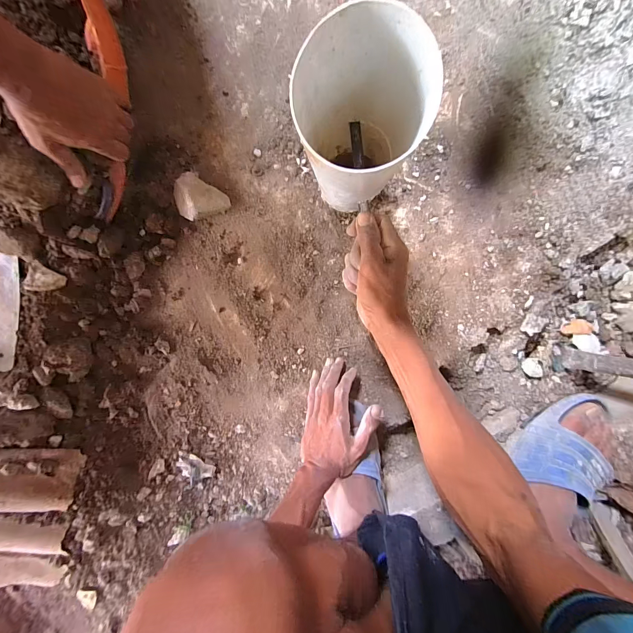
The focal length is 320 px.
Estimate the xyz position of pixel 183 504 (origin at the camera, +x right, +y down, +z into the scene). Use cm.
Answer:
(-24.0, 34.0, 58.1)

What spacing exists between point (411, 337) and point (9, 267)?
64.1 centimetres

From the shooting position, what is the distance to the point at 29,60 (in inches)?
12.55

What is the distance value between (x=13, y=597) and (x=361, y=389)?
798 mm

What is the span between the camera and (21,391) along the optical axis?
1.731 feet

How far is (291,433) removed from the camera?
1.818 feet

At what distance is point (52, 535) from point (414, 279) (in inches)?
30.03

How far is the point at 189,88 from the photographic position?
50.7 cm

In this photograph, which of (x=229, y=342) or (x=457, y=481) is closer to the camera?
(x=457, y=481)

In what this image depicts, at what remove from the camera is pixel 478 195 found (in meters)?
0.490

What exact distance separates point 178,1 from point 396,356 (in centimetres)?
61.6

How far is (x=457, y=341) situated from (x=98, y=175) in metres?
0.580

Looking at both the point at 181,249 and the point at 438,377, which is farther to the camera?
the point at 181,249

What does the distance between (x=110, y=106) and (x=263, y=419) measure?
1.620 ft

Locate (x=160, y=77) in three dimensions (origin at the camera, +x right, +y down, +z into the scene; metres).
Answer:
(-0.246, -0.377, 0.507)

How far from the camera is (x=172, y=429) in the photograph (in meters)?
0.593

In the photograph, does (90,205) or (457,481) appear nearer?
(457,481)

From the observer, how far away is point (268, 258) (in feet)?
1.754

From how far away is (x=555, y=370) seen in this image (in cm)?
53.7

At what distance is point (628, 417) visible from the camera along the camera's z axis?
1.498 ft

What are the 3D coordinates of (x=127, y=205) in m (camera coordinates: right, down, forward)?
(-0.312, -0.184, 0.533)
